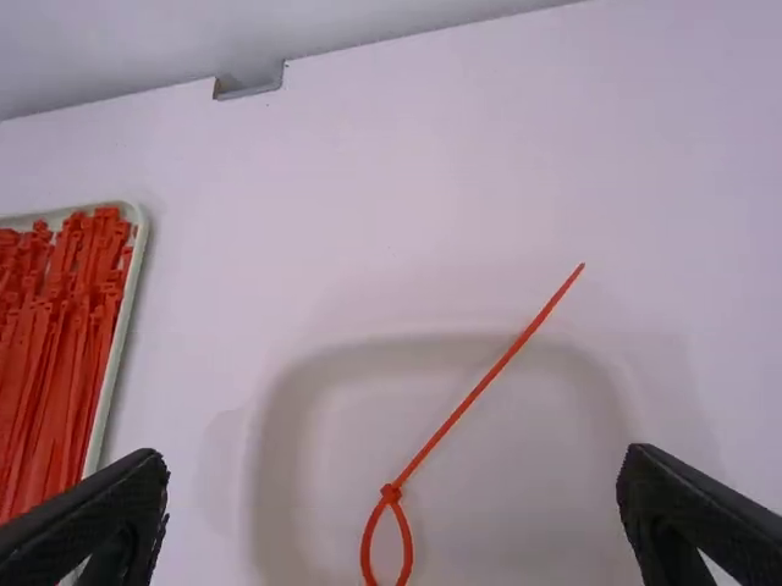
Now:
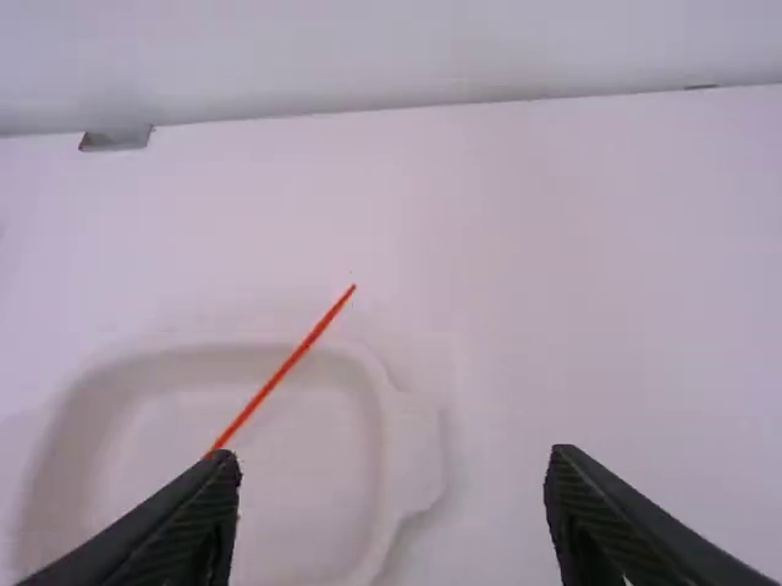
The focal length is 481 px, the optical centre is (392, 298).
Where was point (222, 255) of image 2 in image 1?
[390, 214]
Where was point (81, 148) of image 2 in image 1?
[215, 96]
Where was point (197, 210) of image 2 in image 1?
[352, 161]
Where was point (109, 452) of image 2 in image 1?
[312, 442]
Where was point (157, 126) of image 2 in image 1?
[289, 60]
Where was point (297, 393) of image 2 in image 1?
[505, 380]
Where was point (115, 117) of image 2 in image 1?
[243, 56]
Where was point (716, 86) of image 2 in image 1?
out of view
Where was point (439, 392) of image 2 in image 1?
[677, 378]
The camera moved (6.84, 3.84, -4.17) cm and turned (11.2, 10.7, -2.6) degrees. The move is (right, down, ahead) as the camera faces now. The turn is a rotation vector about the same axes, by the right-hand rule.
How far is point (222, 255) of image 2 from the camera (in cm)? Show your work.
Same point in image 1: (390, 214)
Lens distortion: small
Without the rotation = (390, 214) rotated by (-11.2, -10.7, 2.6) degrees = (301, 306)
Disparity in x = 301 − 222 = 79 px
Pixels from centre = 301 − 392 = -91 px
Depth = (focal length × move right − pixels from centre × move ahead) ÷ disparity = (481 × 6.84 − (-91) × (-4.17)) ÷ 79 = (3290.04 − 379.47) ÷ 79 = 2910.57 ÷ 79 = 36.8 cm
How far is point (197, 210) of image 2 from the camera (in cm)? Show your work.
Same point in image 1: (352, 161)
Lens distortion: small
Without the rotation = (352, 161) rotated by (-11.2, -10.7, 2.6) degrees = (266, 252)
Disparity in x = 266 − 197 = 69 px
Pixels from centre = 266 − 392 = -126 px
Depth = (focal length × move right − pixels from centre × move ahead) ÷ disparity = (481 × 6.84 − (-126) × (-4.17)) ÷ 69 = (3290.04 − 525.42) ÷ 69 = 2764.62 ÷ 69 = 40.1 cm
